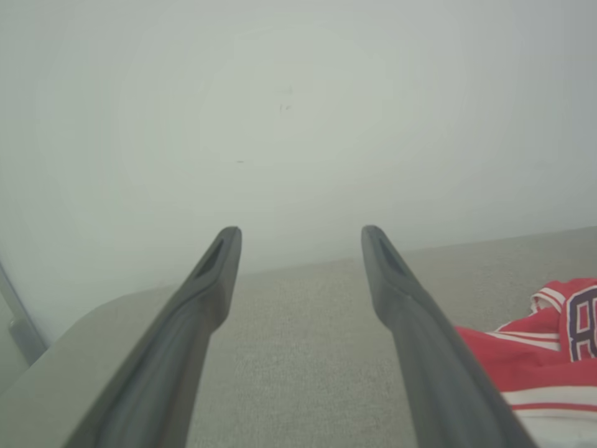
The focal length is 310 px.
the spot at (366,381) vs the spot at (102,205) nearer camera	the spot at (366,381)
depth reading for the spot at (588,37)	0.543 m
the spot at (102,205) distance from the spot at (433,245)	0.753 m
